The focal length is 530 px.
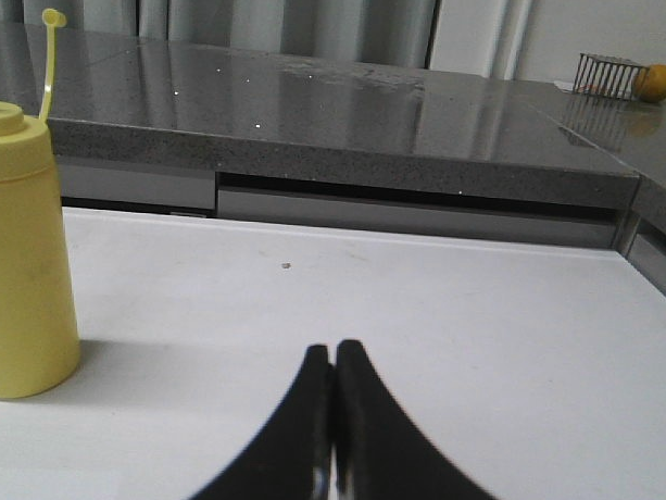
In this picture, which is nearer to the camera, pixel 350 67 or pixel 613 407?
pixel 613 407

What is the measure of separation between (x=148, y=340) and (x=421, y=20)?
907 mm

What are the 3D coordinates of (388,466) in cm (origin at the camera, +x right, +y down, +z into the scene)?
(0.7, 2.8, 7.1)

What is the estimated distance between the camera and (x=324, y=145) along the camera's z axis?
55.3 centimetres

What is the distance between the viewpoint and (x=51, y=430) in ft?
1.040

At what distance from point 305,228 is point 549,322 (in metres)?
0.264

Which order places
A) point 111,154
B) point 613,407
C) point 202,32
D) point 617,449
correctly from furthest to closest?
point 202,32
point 111,154
point 613,407
point 617,449

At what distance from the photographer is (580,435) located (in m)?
0.360

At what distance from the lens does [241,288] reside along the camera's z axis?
47.2 centimetres

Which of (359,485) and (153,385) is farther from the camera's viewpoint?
(153,385)

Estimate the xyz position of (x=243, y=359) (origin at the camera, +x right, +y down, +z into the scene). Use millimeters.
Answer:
(-65, 79, 392)

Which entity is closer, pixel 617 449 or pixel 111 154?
pixel 617 449

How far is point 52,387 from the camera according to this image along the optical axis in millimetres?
345

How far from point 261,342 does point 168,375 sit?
0.237 feet

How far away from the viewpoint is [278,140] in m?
0.548

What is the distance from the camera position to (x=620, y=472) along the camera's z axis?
1.100 feet

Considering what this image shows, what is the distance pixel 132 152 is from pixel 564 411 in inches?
17.83

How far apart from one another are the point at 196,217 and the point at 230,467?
53.6 centimetres

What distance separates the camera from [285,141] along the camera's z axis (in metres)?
0.547

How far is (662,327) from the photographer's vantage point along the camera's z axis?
0.488 meters

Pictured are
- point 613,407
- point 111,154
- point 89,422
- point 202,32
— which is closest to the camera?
point 89,422

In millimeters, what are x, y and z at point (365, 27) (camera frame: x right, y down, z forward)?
(66, -451, 1081)
